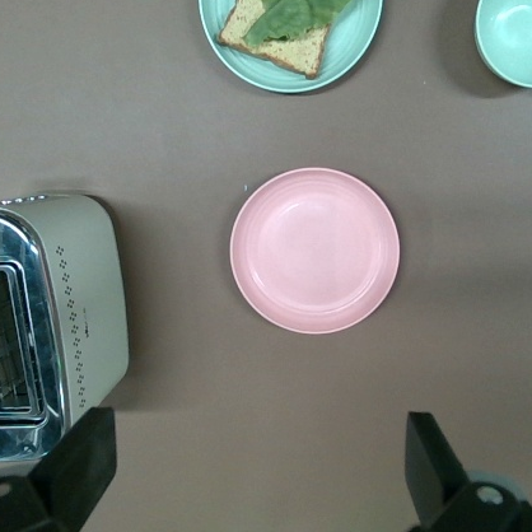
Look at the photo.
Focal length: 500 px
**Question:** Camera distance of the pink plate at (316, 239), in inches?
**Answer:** 23.6 in

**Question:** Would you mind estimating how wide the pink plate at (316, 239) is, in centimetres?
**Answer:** 20.1 cm

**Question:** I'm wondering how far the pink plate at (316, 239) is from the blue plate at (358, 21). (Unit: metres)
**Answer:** 0.251 m

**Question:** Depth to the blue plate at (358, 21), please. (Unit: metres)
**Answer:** 0.541 m

